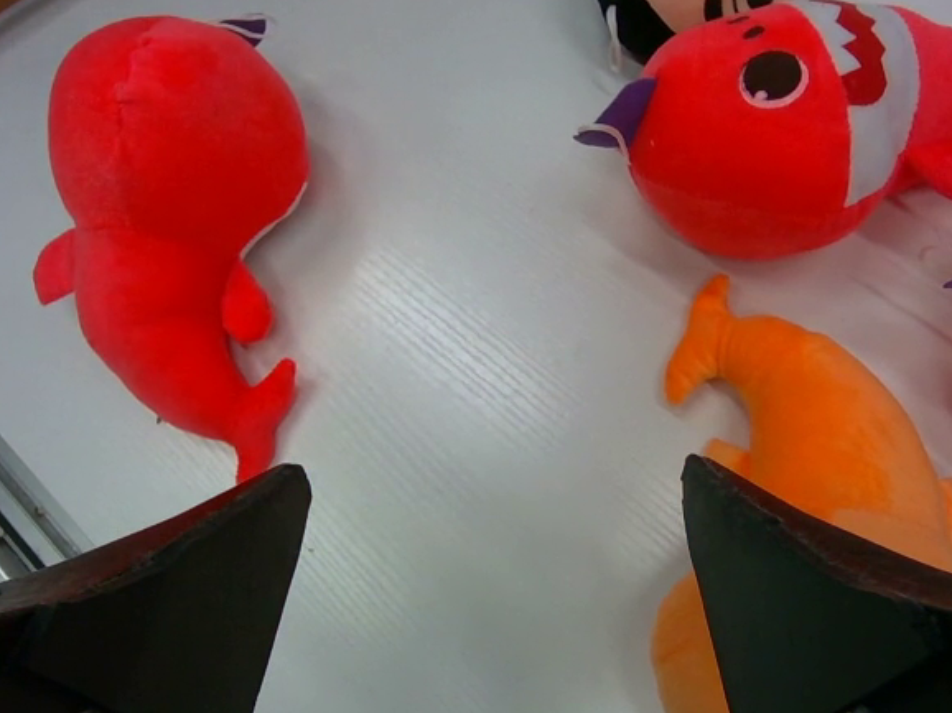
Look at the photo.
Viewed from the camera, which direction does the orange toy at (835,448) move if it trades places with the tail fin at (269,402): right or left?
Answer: left
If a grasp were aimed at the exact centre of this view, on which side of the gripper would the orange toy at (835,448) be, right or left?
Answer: right
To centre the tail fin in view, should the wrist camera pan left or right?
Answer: left
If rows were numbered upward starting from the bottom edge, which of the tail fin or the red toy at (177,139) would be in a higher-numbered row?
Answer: the red toy
